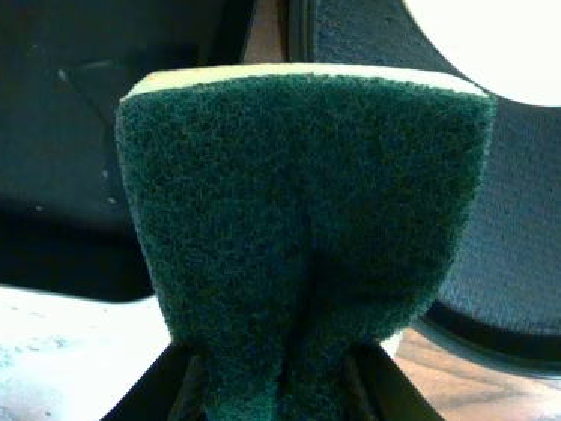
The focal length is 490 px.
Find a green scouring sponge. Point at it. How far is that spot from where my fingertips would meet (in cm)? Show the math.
Where the fingertips would meet: at (266, 345), depth ≈ 9.5 cm
Green scouring sponge: at (303, 164), depth ≈ 7.6 cm
Forward = object depth − fingertip depth = 7.6 − 9.5 = -1.9 cm
Right of the fingertips ≈ 0.6 cm
Down from the fingertips ≈ -3.5 cm
Distance = √(forward² + right² + down²) = √((-1.9)² + 0.6² + (-3.5)²) = 4.0 cm
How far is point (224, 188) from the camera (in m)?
0.074
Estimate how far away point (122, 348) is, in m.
0.230
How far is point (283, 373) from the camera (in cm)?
8.7
